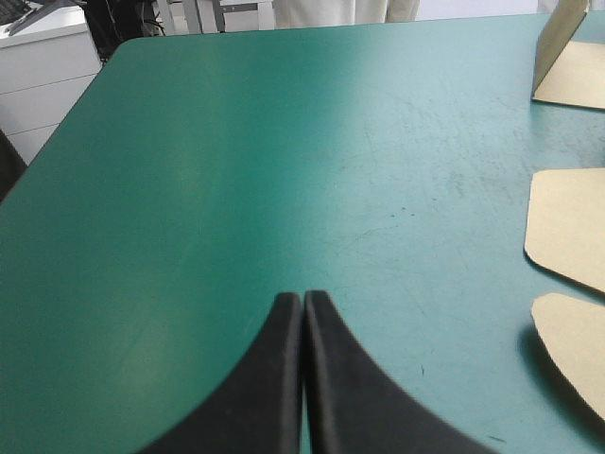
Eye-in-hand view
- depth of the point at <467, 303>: 318 millimeters
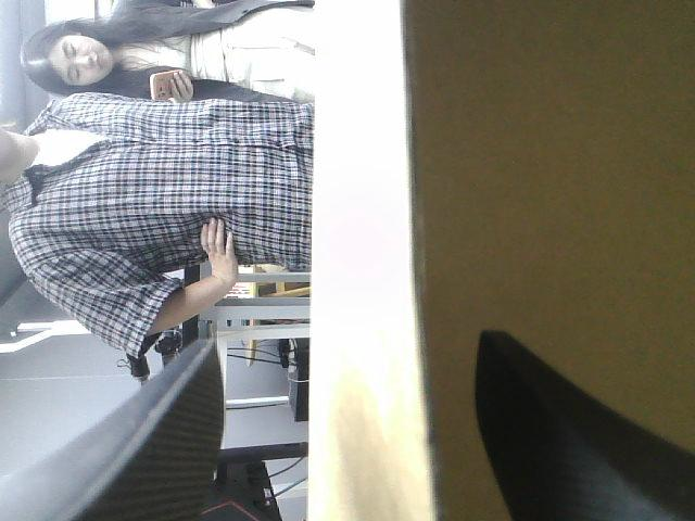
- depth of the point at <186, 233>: 899 millimeters
